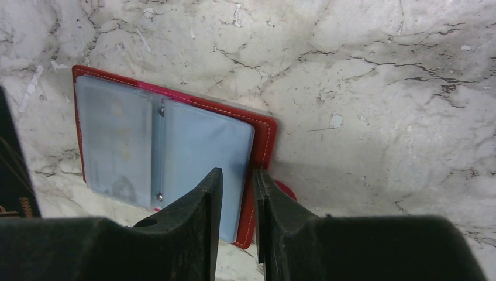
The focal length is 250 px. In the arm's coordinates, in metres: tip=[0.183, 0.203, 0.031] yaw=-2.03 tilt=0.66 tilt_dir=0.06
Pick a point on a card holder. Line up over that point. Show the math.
Card holder: at (157, 140)
Going straight down, the gripper lands at: (243, 167)
Offset right in the image ≈ -0.062 m
Offset up in the image ≈ 0.011 m
Image right, in the arm's axes = (cos(yaw), sin(yaw)) = (cos(-2.03), sin(-2.03)) = (-0.443, -0.896)
Image up, in the arm's axes = (-sin(yaw), cos(yaw)) = (0.896, -0.443)
Move = offset right × image right + offset up × image up = -0.062 × (-0.443, -0.896) + 0.011 × (0.896, -0.443) = (0.037, 0.051) m
Goal = tip + move = (0.183, 0.203) + (0.037, 0.051) = (0.220, 0.254) m
Distance to move = √(0.037² + 0.051²) = 0.063 m
Lined up to begin with (within 0.02 m)? 0.063 ≥ 0.02, so no
